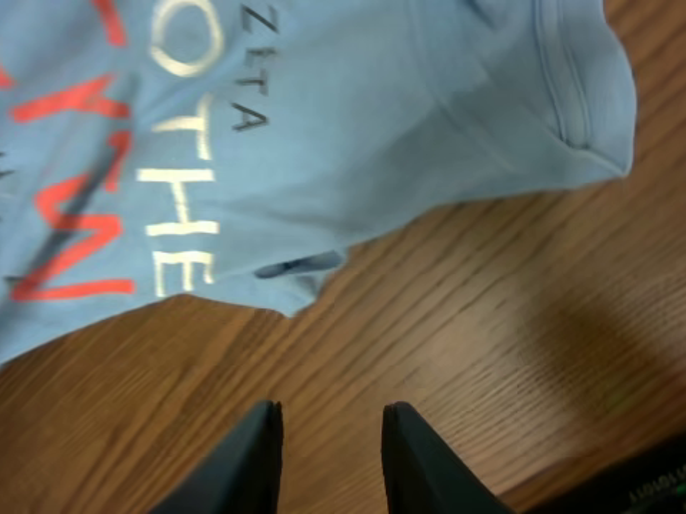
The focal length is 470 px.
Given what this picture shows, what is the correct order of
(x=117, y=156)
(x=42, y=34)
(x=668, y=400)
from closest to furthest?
1. (x=42, y=34)
2. (x=117, y=156)
3. (x=668, y=400)

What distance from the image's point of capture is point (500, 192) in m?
0.210

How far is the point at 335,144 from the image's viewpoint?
209 mm

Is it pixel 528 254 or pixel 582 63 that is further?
pixel 528 254

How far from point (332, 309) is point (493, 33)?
144 millimetres

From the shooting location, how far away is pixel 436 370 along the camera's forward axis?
0.245m

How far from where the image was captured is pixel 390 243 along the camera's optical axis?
0.223 m

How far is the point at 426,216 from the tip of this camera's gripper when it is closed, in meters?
0.139

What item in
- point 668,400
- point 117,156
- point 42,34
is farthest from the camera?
point 668,400

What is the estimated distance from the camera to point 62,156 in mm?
203

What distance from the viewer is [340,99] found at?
0.202m

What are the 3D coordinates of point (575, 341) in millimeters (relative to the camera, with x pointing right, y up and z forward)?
(115, -42, 233)

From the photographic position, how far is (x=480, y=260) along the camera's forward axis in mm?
222

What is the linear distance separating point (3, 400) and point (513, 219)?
31.5 centimetres

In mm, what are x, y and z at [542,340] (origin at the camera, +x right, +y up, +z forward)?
(99, -42, 234)

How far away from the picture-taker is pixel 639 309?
224 mm

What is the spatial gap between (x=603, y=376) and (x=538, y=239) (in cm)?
8.4

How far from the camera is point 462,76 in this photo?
0.639ft

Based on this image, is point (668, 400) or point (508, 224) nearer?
point (508, 224)

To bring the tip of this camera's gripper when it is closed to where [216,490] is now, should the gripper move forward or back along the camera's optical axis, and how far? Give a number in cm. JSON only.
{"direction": "back", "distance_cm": 3.6}

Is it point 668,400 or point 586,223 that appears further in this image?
point 668,400

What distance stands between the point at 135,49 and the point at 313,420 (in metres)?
0.207

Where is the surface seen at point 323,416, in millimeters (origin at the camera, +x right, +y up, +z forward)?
(-11, -90, 262)

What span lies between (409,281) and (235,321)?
0.094 meters

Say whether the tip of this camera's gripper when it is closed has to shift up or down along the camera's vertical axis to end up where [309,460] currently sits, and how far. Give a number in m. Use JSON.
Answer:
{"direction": "down", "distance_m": 0.087}

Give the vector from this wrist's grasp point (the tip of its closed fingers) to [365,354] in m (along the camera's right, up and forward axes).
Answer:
(0.014, -0.017, 0.151)

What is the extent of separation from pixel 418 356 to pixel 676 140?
15.0 cm
